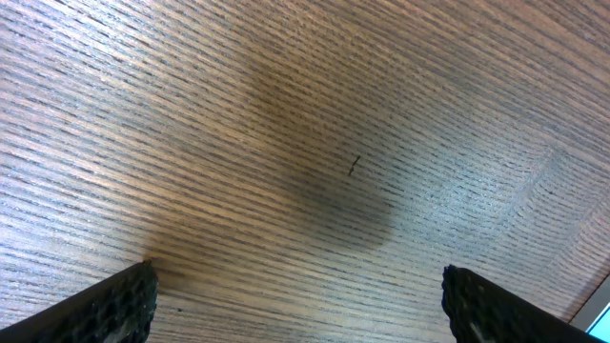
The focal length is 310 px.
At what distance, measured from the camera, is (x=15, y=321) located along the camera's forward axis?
9.5 centimetres

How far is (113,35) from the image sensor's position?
0.250 ft

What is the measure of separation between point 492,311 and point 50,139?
12.2cm

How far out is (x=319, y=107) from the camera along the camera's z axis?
0.092m

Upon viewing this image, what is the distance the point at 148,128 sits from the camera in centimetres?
8.5

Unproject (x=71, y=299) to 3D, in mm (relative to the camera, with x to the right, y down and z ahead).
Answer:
(-51, 28, 67)

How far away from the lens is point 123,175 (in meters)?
0.088

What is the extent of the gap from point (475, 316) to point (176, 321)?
0.094 m

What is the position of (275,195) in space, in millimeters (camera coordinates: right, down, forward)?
(-9, 7, 98)

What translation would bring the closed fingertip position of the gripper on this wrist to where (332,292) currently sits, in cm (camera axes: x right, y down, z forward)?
(1.1, 1.1, 2.0)

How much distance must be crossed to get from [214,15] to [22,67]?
1.90 inches

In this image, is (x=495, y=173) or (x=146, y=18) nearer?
(x=146, y=18)

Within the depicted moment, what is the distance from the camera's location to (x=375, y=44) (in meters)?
0.089

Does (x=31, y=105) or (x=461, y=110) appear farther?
(x=461, y=110)

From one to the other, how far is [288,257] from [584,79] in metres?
0.120

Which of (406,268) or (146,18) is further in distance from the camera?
(406,268)

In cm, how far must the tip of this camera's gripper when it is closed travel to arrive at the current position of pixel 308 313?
2.8

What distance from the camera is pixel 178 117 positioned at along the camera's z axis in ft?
0.280

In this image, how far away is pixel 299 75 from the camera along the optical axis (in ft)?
0.288

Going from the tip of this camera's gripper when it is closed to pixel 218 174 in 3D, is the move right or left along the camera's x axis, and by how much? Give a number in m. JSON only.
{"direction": "left", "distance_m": 0.025}

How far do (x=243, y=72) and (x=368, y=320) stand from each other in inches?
4.07

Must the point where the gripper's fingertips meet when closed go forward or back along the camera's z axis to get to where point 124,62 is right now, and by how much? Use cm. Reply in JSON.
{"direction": "back", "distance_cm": 1.7}

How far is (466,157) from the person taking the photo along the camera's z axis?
10.7cm

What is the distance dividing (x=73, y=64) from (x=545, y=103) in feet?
0.474

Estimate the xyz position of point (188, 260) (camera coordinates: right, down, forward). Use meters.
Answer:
(-0.038, 0.028, 0.100)
